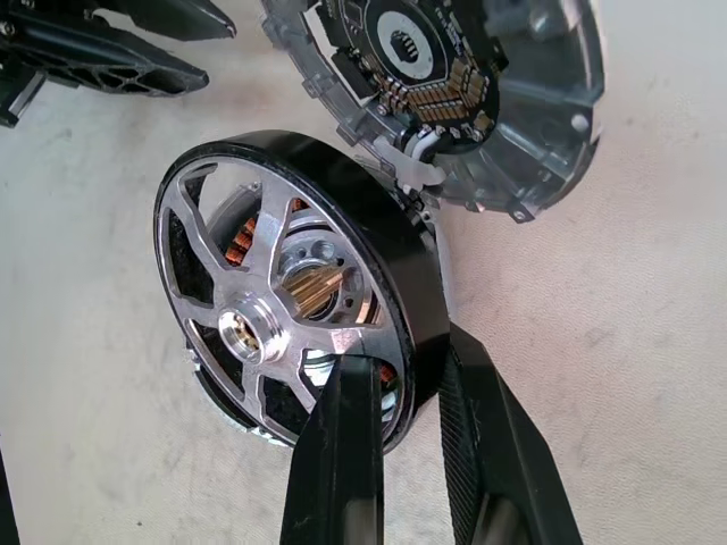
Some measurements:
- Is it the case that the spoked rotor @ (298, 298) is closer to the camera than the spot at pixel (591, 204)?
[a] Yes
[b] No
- a
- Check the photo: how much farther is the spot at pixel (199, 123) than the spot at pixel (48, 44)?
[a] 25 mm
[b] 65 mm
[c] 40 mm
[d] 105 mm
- c
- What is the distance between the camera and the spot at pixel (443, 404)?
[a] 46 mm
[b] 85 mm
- b
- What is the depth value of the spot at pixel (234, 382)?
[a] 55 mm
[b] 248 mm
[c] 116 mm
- c
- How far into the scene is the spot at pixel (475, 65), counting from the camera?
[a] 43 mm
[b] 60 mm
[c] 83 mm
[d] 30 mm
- c
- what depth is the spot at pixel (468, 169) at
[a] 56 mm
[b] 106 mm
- b
